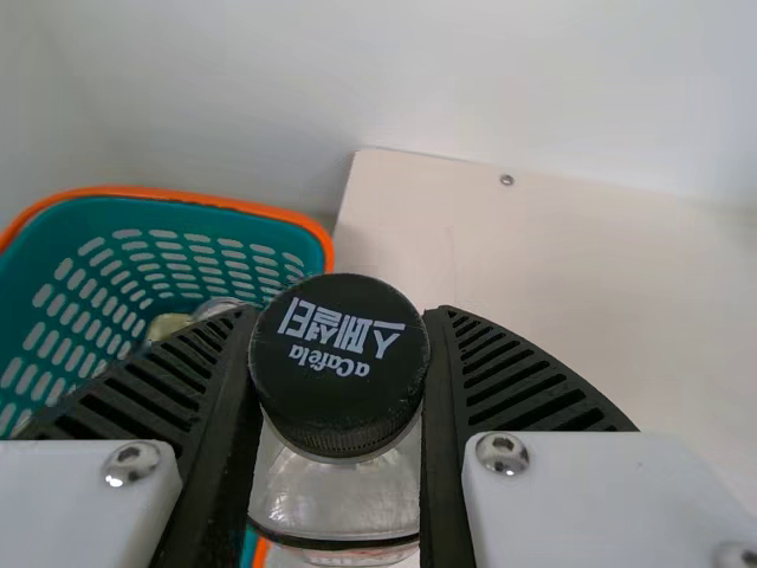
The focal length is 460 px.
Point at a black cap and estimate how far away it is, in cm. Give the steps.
Pixel: (340, 354)
Endpoints: (339, 275), (339, 457)
Span in pixels = 457 - 275 = 182 px
Physical span ~ 4.1 cm
Depth = focal length * physical span / span in pixels = 460 * 4.1 / 182 = 10.4 cm
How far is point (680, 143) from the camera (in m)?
0.457
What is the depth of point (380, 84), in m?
0.453
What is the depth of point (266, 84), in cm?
47.3
